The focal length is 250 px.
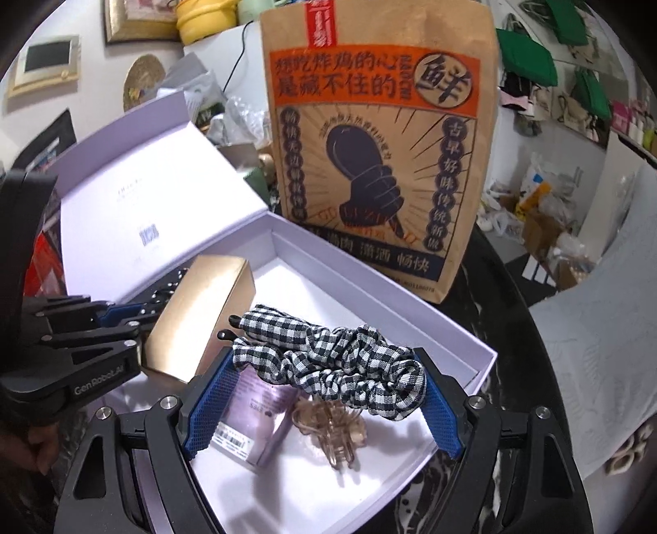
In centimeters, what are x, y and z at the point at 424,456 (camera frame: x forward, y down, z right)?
(8.4, 7.7, 4.4)

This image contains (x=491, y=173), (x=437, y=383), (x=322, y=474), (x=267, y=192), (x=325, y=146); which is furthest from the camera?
(x=491, y=173)

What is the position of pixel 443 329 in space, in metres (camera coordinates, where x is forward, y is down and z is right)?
(0.132, 0.028, 0.069)

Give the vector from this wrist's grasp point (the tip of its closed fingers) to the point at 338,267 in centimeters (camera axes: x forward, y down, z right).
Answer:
(5.8, -4.6, 1.0)

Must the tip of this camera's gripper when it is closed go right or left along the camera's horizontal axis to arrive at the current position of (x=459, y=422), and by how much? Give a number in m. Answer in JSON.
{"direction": "right", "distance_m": 0.041}

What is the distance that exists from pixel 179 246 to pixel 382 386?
0.20m

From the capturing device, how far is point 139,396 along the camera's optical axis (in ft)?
0.52

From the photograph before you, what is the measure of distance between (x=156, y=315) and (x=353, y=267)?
0.14 meters

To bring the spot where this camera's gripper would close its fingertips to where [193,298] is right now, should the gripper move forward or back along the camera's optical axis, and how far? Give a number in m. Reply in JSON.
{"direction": "forward", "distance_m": 0.020}

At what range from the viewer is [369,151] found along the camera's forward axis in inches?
5.87

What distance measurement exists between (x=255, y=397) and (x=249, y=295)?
7.2 centimetres

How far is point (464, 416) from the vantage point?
0.06 metres

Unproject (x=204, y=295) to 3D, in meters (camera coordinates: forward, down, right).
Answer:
(0.151, 0.010, -0.077)

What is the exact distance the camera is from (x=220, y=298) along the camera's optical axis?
0.494 feet

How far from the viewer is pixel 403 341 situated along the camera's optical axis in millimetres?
168

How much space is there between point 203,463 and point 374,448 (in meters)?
0.12

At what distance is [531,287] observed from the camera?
90.0cm

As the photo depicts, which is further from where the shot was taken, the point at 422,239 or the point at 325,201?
the point at 325,201

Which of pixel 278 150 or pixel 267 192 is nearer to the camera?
pixel 278 150

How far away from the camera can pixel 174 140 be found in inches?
9.80

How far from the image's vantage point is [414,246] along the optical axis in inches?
6.99

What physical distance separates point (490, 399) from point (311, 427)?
0.418 feet

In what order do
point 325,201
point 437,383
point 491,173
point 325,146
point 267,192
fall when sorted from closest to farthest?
point 437,383 < point 325,146 < point 325,201 < point 267,192 < point 491,173

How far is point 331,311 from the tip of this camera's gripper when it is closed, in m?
0.08

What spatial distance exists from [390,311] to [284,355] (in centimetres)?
8.5

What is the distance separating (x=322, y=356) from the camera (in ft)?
0.33

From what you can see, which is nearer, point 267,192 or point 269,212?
point 269,212
